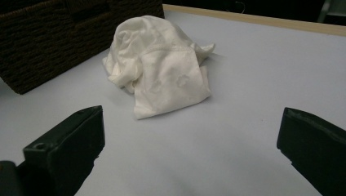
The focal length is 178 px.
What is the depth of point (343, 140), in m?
0.062
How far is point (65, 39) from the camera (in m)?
0.334
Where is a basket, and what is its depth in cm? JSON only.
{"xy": [61, 36], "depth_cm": 32.7}
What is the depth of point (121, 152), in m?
0.205
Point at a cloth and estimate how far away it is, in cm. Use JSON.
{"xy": [159, 65], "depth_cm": 22.2}
